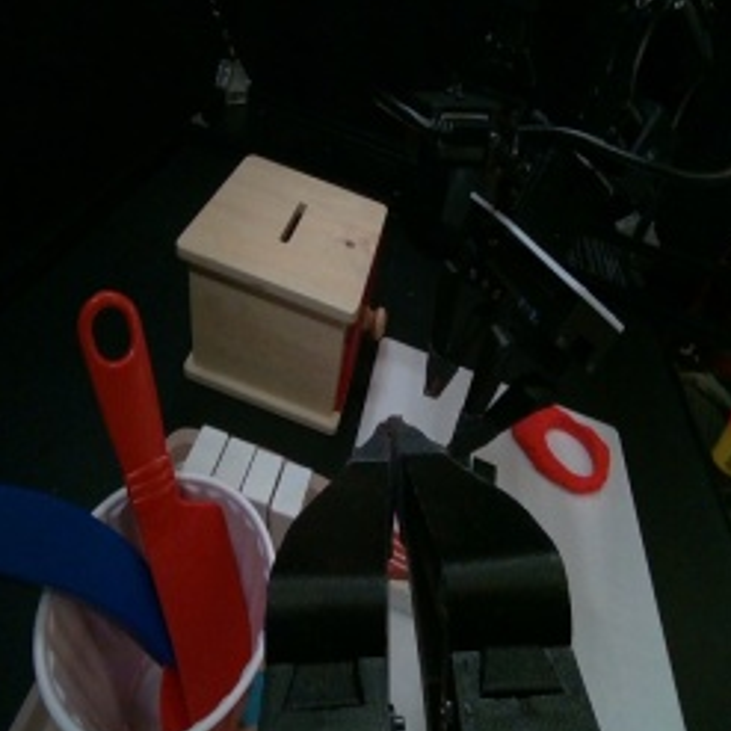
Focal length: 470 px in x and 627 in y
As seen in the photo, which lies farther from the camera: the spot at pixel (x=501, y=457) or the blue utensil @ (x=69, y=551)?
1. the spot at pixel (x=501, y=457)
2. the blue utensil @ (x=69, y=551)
1. the spot at pixel (x=501, y=457)

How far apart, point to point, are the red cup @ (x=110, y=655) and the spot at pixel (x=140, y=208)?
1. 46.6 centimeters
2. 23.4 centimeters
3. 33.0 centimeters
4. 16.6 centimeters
1. 46.6 centimeters

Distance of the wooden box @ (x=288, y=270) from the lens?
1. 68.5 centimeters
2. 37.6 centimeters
2. 37.6 centimeters

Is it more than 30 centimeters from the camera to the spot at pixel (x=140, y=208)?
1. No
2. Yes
2. Yes

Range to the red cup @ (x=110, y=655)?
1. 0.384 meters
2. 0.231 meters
2. 0.231 meters

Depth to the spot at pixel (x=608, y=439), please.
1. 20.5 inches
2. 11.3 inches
1. 20.5 inches

